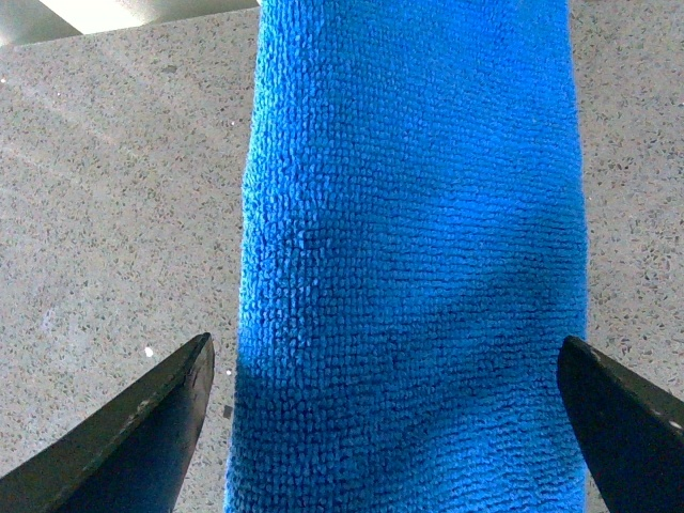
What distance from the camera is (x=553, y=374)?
11.1 cm

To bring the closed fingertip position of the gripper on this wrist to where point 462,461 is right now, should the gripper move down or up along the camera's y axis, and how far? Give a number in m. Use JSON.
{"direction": "down", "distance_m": 0.024}

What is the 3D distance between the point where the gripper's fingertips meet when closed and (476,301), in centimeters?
2.8

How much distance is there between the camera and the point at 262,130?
9.6 centimetres

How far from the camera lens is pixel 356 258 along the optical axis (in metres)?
0.092

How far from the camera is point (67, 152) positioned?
332 millimetres

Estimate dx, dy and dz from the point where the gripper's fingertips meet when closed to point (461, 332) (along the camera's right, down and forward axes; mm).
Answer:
(20, -4, 1)

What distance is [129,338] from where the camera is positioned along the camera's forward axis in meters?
0.290

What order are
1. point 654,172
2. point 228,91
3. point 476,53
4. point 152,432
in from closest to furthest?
point 152,432 < point 476,53 < point 654,172 < point 228,91

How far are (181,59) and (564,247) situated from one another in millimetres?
311

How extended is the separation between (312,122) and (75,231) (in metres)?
0.296

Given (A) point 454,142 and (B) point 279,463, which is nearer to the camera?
(B) point 279,463

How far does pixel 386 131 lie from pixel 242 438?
0.246 feet

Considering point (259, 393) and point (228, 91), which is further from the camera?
point (228, 91)

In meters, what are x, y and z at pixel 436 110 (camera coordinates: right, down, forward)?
(0.025, -0.040, 0.111)

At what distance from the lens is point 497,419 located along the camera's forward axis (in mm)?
103

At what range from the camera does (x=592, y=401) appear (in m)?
0.087

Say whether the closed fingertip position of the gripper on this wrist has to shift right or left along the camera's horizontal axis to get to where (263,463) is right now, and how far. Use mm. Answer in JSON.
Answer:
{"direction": "left", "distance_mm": 24}

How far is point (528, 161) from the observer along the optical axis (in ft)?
0.400

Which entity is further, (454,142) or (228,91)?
(228,91)

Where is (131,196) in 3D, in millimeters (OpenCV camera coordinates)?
(-153, -49, 310)

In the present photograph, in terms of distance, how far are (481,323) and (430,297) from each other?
0.016 meters

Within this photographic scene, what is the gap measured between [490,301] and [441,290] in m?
0.015

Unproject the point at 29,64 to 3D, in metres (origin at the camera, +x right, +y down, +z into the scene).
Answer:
(-0.265, -0.169, 0.359)

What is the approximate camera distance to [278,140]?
94 millimetres

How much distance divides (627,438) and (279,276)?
2.88 inches

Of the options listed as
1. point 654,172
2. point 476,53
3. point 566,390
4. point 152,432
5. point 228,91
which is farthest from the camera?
point 228,91
